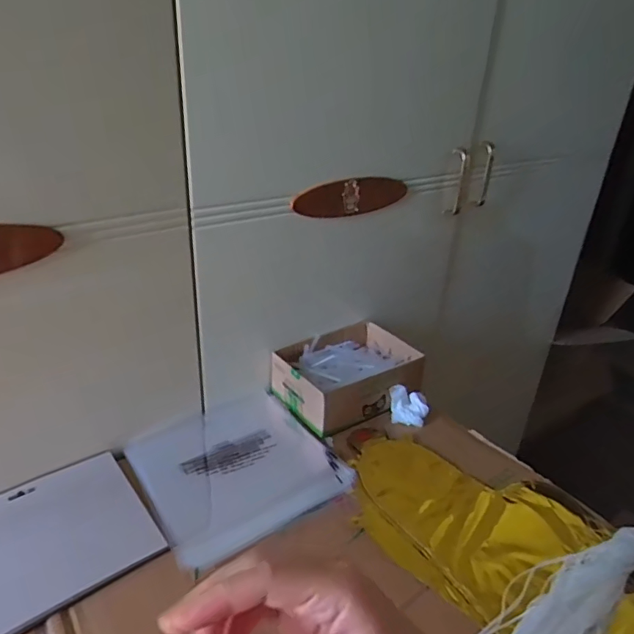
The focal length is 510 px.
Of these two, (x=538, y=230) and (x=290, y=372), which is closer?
(x=290, y=372)

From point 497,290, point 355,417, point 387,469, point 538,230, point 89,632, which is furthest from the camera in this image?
point 497,290

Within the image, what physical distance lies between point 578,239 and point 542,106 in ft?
1.265

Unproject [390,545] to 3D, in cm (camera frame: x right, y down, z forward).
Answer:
(7.6, 23.6, 52.2)

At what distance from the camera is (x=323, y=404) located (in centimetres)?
64.2

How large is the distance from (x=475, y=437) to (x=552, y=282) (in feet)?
2.548

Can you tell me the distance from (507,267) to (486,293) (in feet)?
0.366

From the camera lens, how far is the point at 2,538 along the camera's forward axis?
504 millimetres

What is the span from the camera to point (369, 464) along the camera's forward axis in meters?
0.617

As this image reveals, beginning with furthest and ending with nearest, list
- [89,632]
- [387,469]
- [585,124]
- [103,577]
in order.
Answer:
[585,124], [387,469], [103,577], [89,632]

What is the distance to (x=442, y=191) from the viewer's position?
0.829 metres

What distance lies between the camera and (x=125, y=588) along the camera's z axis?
0.461 meters

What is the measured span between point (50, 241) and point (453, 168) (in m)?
0.588

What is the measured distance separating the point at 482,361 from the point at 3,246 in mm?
1028

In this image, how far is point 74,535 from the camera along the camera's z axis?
20.45 inches

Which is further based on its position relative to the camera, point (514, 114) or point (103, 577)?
point (514, 114)

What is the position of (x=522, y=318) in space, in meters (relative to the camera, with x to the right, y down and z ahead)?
(0.577, 0.005, 1.421)

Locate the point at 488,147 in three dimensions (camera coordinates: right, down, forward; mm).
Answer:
(288, -285, 848)

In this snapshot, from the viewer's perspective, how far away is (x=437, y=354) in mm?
1228

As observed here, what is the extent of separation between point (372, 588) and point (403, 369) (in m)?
0.467

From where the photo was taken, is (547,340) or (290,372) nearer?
(290,372)

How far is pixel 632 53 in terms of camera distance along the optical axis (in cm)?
103.7

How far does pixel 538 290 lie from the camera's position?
53.26 inches
